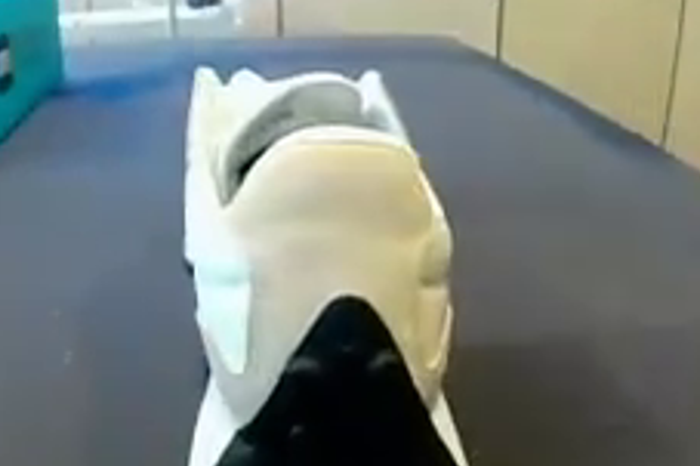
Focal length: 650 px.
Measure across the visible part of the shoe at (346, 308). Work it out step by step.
True size: about 7.1 cm
Opposite edges: (198, 308), (448, 308)
Size in pixels = 448 - 198 = 250 px
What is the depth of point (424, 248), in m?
0.169
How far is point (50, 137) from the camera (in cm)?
58.8
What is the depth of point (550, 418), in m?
0.238
